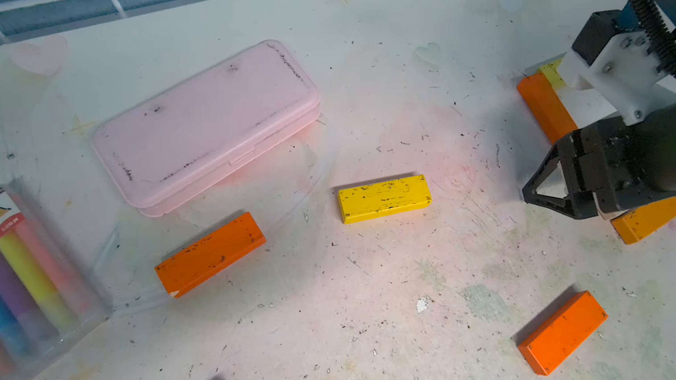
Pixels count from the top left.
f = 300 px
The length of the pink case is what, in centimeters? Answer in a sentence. The real-world length of the pink case comes to approximately 19.3 cm.
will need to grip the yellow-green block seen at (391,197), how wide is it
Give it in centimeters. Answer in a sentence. The width across the yellow-green block seen at (391,197) works out to 3.1 cm.
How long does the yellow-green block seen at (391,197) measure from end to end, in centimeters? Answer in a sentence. The span of the yellow-green block seen at (391,197) along its longest direction is 9.0 cm.
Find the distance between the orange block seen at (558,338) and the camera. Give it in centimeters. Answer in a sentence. The z-distance from the camera to the orange block seen at (558,338) is 27.3 cm.
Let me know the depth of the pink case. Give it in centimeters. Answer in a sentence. In this image, the depth of the pink case is roughly 26.4 cm.
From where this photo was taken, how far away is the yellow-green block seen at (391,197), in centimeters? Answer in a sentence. The camera sees the yellow-green block seen at (391,197) at a depth of 29.2 cm.
